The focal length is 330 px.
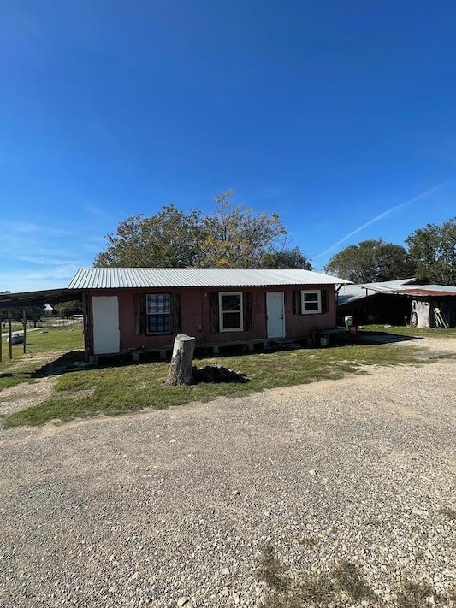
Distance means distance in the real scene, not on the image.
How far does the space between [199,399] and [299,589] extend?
4.42 meters

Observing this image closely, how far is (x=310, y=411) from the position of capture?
578cm

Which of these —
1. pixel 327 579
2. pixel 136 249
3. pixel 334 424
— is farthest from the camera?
pixel 136 249

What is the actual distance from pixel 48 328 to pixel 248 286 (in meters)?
26.8

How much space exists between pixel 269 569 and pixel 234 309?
36.2ft

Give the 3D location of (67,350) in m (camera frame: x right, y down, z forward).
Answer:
(-7.09, 2.04, 14.37)

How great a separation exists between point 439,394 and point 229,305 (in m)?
7.86

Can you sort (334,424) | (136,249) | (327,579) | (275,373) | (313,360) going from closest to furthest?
(327,579), (334,424), (275,373), (313,360), (136,249)

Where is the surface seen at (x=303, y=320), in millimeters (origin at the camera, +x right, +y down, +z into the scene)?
(3199, 706, 14435)

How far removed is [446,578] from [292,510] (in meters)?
1.16

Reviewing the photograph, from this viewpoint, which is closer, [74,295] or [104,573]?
[104,573]

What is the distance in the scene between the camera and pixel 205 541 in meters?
2.63

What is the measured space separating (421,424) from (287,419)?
1.98 metres

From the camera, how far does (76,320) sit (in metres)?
42.7

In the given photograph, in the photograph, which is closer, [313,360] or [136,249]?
[313,360]

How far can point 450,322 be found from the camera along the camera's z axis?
2102 cm

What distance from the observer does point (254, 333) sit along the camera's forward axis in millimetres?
13425

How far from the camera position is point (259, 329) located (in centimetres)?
1352

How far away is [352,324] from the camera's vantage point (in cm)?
1596

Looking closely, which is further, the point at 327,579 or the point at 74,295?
the point at 74,295

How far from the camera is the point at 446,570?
2.35 meters

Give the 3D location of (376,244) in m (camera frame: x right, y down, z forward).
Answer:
(19.40, -7.81, 44.62)

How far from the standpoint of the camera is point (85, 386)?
7.75m
